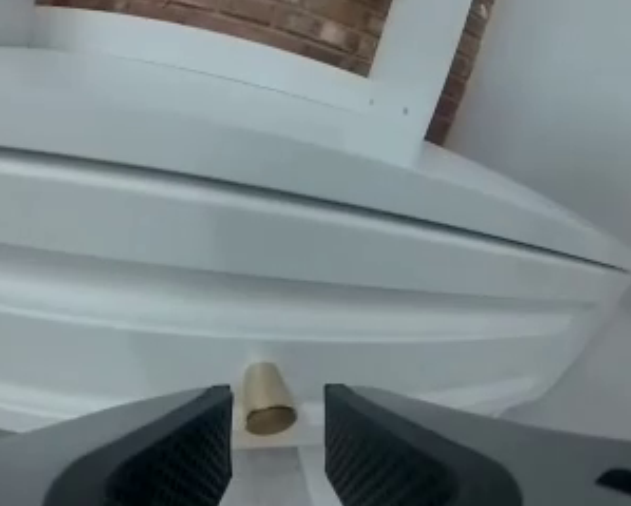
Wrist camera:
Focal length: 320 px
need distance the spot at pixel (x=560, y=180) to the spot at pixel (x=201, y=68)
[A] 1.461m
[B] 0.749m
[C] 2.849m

B

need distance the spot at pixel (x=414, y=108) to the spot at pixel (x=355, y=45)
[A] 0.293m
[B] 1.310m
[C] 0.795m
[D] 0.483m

A

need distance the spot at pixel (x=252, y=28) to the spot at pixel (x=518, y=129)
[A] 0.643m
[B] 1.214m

A

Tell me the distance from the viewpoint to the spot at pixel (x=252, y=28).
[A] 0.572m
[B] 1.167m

A

